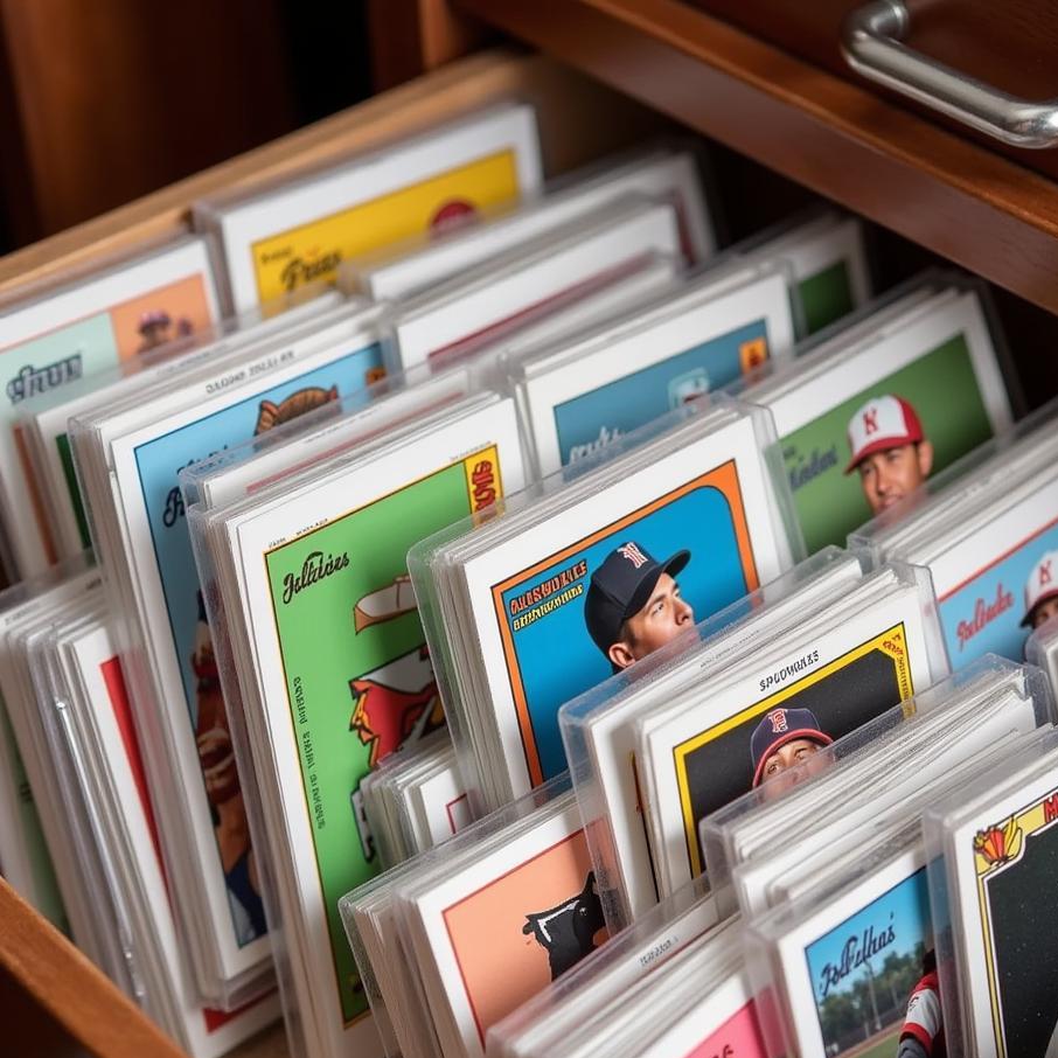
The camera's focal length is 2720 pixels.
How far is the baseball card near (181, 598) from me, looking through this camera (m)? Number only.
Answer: 0.41
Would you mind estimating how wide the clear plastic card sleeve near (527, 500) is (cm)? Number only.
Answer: 6
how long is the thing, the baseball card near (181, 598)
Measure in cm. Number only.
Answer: 9
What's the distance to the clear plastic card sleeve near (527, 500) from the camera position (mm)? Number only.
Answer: 406
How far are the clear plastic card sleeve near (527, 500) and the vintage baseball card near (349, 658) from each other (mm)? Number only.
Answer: 36
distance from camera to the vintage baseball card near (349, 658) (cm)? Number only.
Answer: 41
